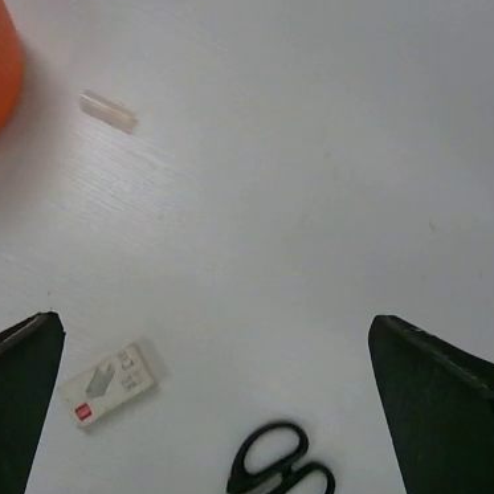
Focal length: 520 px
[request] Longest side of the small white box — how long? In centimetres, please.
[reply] 5.4
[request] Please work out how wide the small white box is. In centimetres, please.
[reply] 2.8
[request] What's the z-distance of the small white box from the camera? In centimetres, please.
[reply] 32.1
